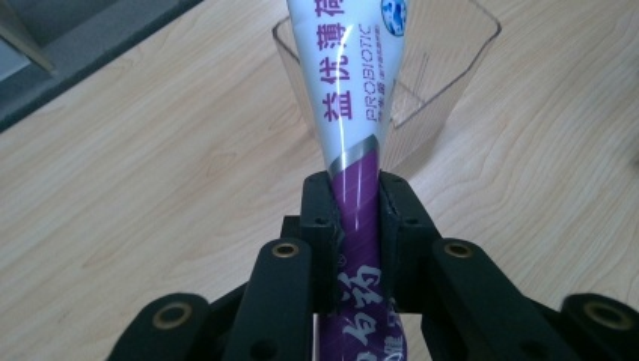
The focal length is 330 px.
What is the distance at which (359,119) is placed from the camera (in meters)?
0.09

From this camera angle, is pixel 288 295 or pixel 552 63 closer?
pixel 288 295

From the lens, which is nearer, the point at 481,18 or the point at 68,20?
the point at 481,18

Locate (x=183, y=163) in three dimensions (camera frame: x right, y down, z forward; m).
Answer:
(-0.125, -0.016, 0.298)

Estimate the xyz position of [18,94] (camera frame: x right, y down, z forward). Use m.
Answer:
(-1.052, -0.304, 1.136)

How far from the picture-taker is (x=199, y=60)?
1.121 ft

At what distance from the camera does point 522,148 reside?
0.27 metres

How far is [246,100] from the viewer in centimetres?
31.8

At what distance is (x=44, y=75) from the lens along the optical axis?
1.16 m

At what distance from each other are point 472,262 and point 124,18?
154.5cm

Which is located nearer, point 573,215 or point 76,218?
point 573,215

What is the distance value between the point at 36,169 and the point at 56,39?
1.29 m

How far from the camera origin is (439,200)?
0.862ft

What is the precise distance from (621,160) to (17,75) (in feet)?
5.39

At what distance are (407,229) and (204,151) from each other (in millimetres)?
260

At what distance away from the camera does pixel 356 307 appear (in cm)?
8.5

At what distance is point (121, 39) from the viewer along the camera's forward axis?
1.20 m

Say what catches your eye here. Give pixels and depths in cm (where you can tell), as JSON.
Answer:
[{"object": "tube", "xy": [353, 113], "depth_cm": 8.8}, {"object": "box", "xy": [452, 68]}]
